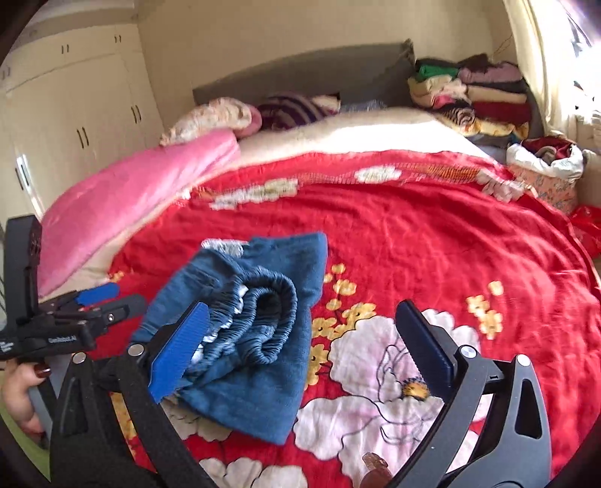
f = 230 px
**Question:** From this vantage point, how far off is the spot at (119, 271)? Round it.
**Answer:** 15 inches

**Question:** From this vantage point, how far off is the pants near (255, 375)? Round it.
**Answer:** 6 inches

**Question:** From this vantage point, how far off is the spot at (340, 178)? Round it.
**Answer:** 19 inches

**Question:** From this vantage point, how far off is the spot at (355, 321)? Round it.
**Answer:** 8 inches

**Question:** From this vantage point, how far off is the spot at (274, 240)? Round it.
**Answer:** 11 inches

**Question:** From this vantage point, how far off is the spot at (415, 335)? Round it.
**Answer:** 3 inches

